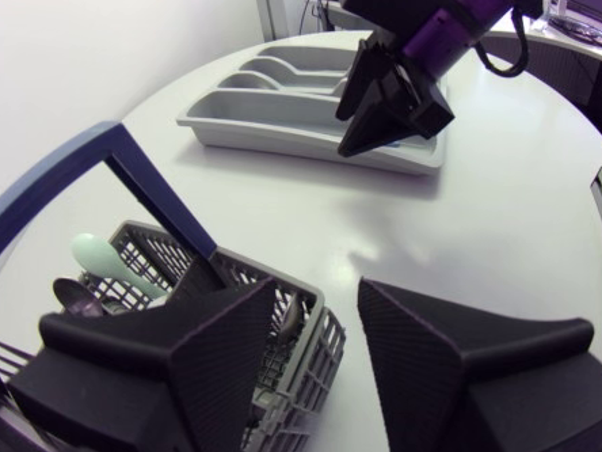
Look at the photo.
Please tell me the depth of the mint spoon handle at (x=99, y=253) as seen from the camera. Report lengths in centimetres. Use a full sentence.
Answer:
From the look of it, the mint spoon handle at (x=99, y=253) is 16.6 centimeters from the camera.
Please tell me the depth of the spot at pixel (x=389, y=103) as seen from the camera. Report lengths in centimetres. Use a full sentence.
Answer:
From the look of it, the spot at pixel (x=389, y=103) is 17.9 centimeters from the camera.
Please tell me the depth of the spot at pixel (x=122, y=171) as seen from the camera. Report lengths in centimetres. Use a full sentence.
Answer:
From the look of it, the spot at pixel (x=122, y=171) is 9.9 centimeters from the camera.
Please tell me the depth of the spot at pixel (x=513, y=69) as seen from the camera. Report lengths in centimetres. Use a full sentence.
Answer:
From the look of it, the spot at pixel (x=513, y=69) is 18.7 centimeters from the camera.
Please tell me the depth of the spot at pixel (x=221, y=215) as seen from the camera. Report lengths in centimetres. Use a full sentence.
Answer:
From the look of it, the spot at pixel (x=221, y=215) is 34.4 centimeters from the camera.
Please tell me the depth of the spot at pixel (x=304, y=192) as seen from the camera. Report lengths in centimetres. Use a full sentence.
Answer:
From the look of it, the spot at pixel (x=304, y=192) is 34.6 centimeters from the camera.
